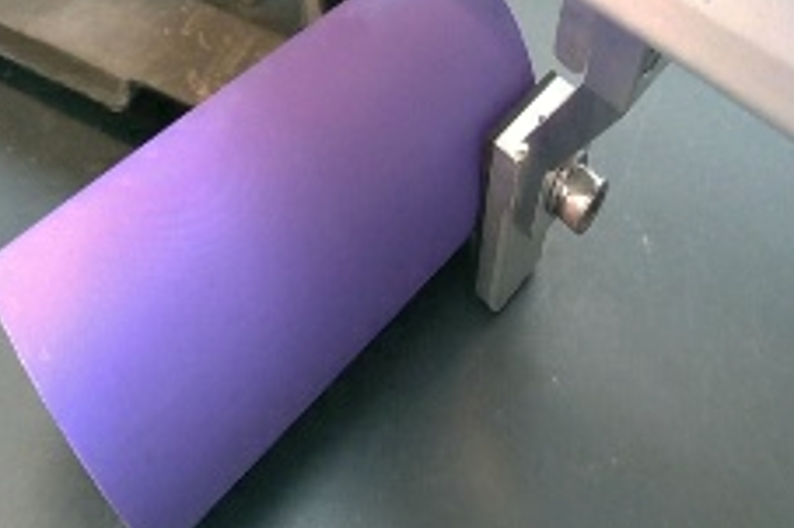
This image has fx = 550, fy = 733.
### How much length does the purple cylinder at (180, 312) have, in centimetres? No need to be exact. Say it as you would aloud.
ten centimetres

